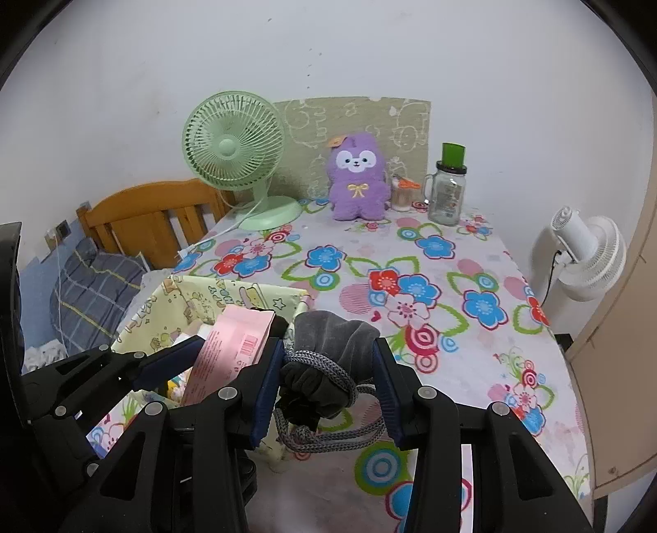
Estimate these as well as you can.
**Question:** Work out how far the surface at (322, 465) is from the camera's viewpoint.
A. 0.580 metres
B. 0.338 metres
C. 0.197 metres
**Answer:** C

**Question:** Let me know the depth of the surface at (318, 100).
A. 0.970 metres
B. 0.513 metres
**Answer:** B

**Question:** camera to the surface at (427, 175) distance pls
A. 0.597 metres
B. 0.381 metres
**Answer:** A

**Question:** The surface at (158, 262) — depth?
A. 0.551 metres
B. 0.892 metres
**Answer:** B

**Question:** Tell me if the surface at (207, 407) is nearer to the camera than 0.12 metres.
A. Yes
B. No
**Answer:** A

**Question:** I need the actual distance from the surface at (427, 175) to the surface at (322, 465), not the on-screen one.
A. 0.392 metres
B. 0.668 metres
**Answer:** B

